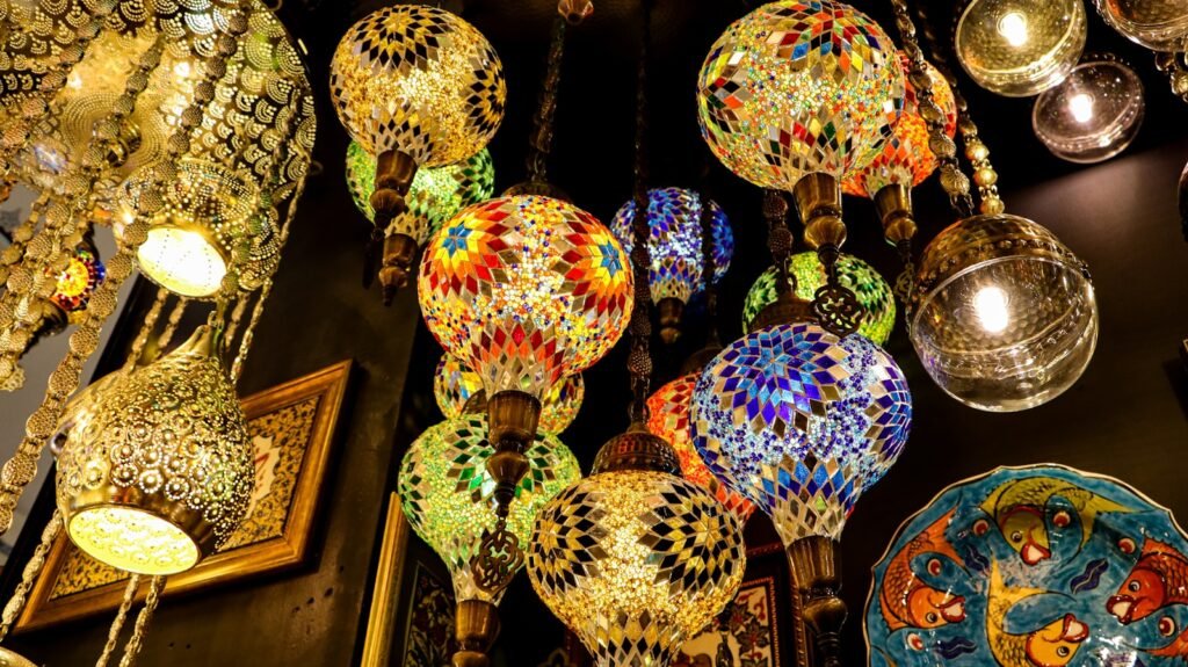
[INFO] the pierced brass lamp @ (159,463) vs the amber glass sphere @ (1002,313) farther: pierced brass lamp
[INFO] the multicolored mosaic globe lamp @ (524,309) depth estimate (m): 0.963
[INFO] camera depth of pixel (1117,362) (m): 1.298
